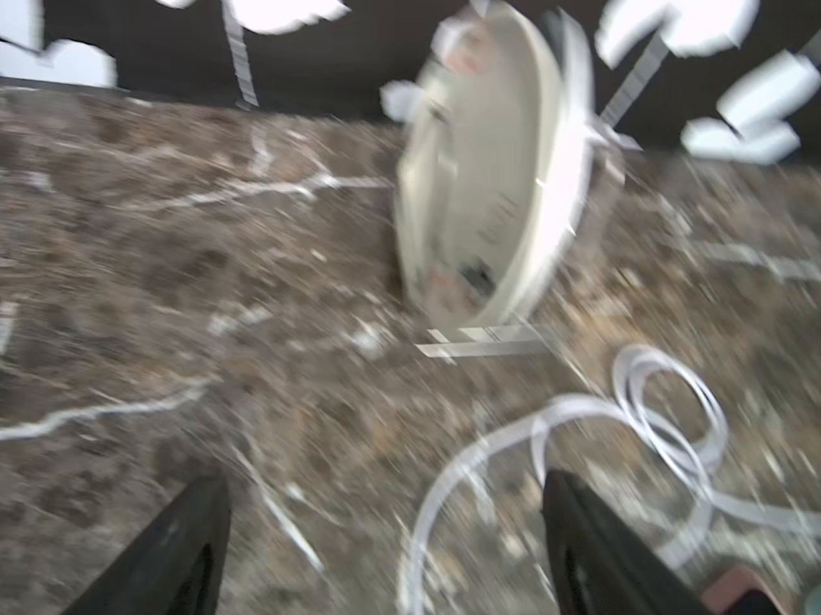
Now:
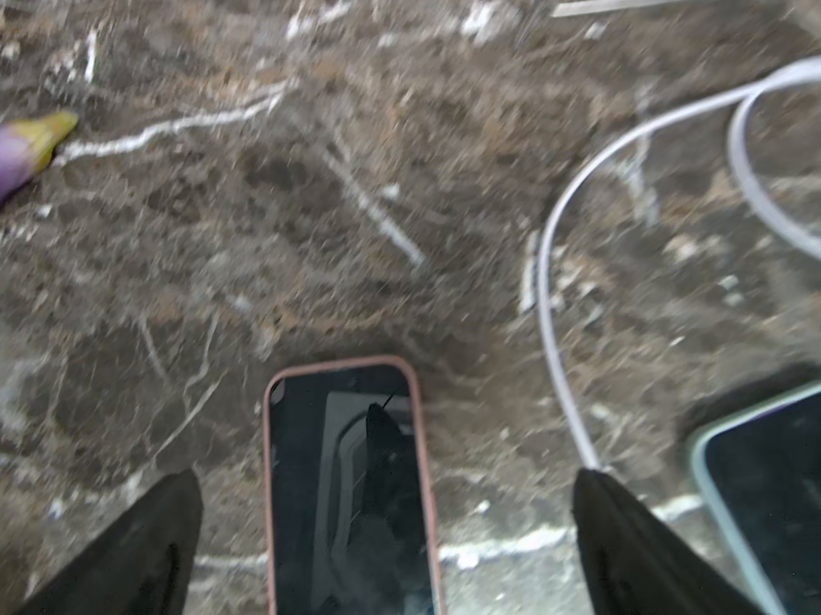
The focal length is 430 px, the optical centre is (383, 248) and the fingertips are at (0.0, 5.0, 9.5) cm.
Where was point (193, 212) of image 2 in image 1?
[94, 513]
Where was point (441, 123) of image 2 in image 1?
[339, 426]
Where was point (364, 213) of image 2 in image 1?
[272, 515]
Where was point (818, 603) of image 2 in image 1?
out of view
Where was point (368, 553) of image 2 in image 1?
out of view
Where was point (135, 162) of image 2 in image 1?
[36, 450]
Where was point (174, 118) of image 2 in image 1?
[87, 405]
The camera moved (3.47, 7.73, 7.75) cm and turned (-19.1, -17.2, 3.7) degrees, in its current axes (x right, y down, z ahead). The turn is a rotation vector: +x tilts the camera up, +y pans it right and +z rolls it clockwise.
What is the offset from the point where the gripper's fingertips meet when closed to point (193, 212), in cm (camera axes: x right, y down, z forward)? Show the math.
In image 1: (94, 513)
Lens distortion: small, but non-square pixels can throw off triangulation
Estimated depth ≈ 25.1 cm
Right of the camera = (x - centre x) · depth / focal length = (193 - 383) · 25.1 / 430 = -11.1 cm
Down from the camera = (y - centre y) · depth / focal length = (212 - 248) · 25.1 / 430 = -2.1 cm
From the fingertips = (right, down, depth) - fingertips = (-11.1, -2.1, 25.1) - (0.0, 5.0, 9.5) = (-11.1, -7.1, 15.6) cm
Between the fingers? no
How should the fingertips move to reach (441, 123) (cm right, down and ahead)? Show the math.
In image 1: (339, 426)
Lens distortion: small, but non-square pixels can throw off triangulation
Estimated depth ≈ 24.0 cm
Right of the camera ≈ 3.2 cm
Down from the camera ≈ -6.6 cm
From the fingertips = (right, down, depth) - fingertips = (3.2, -6.6, 24.0) - (0.0, 5.0, 9.5) = (3.2, -11.6, 14.5) cm
Between the fingers? no
